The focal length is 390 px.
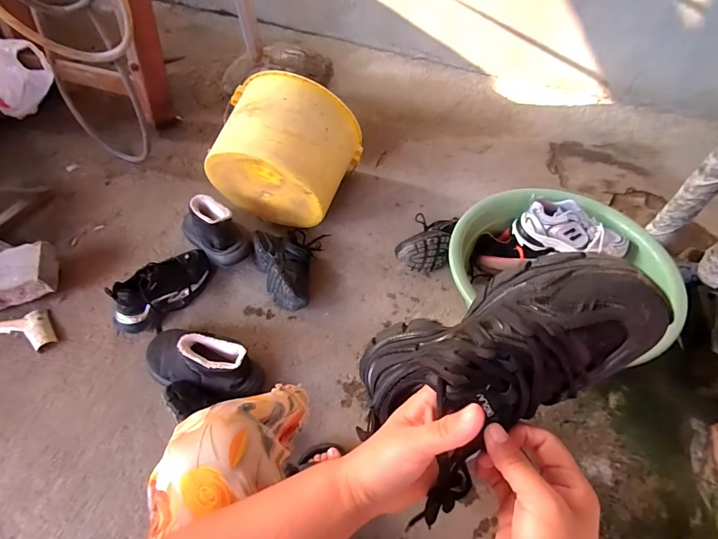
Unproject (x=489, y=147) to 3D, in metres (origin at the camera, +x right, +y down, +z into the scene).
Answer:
(0.435, -0.408, 1.309)

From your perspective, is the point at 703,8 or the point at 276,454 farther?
the point at 703,8

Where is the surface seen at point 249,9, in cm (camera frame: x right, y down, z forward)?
(-36.6, -86.9, 131.1)

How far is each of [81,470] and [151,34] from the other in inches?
46.94

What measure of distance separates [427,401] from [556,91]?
1.484m

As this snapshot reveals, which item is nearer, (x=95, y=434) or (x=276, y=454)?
(x=276, y=454)

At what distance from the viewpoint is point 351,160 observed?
115.4 centimetres

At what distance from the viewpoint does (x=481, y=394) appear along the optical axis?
0.866ft

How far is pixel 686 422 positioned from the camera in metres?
0.778

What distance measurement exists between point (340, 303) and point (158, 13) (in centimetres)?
167.3

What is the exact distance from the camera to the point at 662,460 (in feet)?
2.492

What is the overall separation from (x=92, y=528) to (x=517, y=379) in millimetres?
846

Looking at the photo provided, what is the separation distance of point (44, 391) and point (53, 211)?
0.556m

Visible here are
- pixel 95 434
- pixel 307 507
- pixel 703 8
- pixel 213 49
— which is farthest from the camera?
pixel 213 49

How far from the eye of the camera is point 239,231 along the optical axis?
0.957 metres

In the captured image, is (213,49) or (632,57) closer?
(632,57)

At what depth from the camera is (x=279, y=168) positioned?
911 mm

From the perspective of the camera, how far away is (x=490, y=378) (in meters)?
0.262

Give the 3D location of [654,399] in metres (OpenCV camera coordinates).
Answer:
(0.624, 0.275, 0.828)

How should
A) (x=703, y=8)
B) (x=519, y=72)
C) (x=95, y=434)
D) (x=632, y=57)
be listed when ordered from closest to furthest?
(x=95, y=434) → (x=703, y=8) → (x=632, y=57) → (x=519, y=72)

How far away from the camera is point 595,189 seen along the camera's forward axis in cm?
119.5

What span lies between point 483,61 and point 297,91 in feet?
2.690

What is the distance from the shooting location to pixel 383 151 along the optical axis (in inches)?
51.36
